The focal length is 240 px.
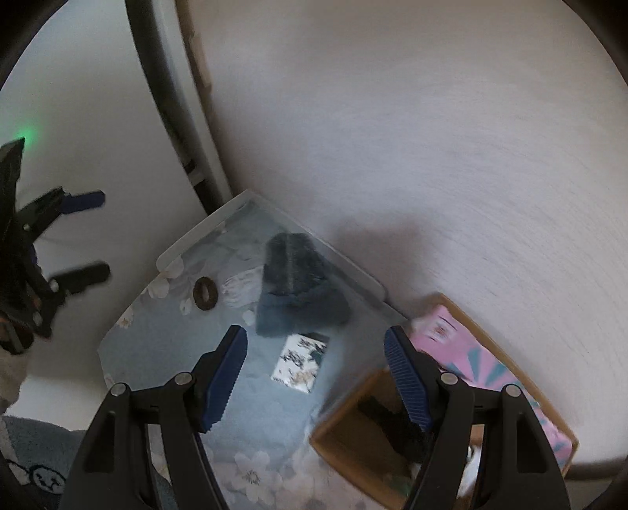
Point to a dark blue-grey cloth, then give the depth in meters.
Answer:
(298, 290), 0.267 meters

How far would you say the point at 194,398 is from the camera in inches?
2.48

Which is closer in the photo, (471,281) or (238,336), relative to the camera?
(238,336)

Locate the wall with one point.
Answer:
(432, 137)

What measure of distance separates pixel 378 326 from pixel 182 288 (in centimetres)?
26.6

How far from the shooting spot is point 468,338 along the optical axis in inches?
7.39

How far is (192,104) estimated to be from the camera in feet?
0.79

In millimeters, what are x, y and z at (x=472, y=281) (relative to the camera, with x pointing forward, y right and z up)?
(171, 134, -15)

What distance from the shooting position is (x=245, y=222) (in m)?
0.36

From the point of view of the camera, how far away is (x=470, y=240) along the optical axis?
0.15 m

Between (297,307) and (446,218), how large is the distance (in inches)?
6.99

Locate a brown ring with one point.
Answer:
(205, 293)

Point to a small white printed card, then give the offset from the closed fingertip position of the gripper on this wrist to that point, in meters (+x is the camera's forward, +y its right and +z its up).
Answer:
(300, 362), offset (0.126, -0.014, -0.075)

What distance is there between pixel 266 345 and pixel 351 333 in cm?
10.0

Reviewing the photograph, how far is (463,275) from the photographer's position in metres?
0.18

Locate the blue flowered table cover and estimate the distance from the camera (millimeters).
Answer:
(169,334), 278 millimeters

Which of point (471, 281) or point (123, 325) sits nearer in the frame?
point (471, 281)

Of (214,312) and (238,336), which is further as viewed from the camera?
(214,312)

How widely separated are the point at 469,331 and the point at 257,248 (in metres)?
0.29

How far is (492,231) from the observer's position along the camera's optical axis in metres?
0.13

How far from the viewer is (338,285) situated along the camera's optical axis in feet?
0.96

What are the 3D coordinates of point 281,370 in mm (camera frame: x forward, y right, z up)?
(252, -35, -121)
